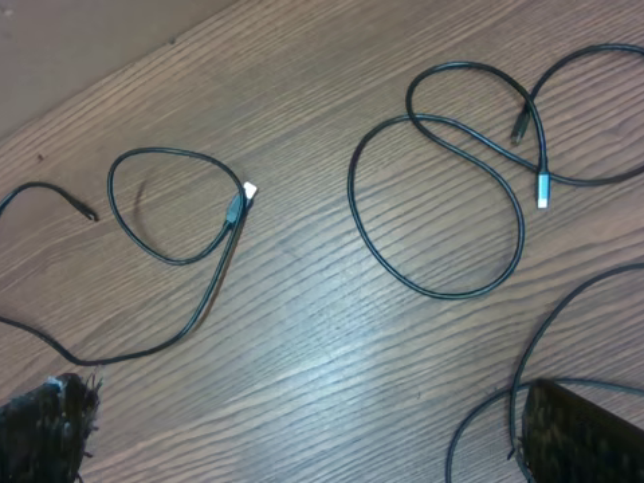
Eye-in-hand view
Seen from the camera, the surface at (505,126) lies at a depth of 39 cm.
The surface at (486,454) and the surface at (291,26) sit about 44 cm from each other.
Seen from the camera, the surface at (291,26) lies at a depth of 45 cm.
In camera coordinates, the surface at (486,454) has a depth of 35 cm.
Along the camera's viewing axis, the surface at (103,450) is 40 cm out.
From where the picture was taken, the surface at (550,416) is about 8 cm away.
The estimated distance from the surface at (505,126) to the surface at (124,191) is 38 cm.
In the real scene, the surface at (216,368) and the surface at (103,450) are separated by 13 cm, point to point.
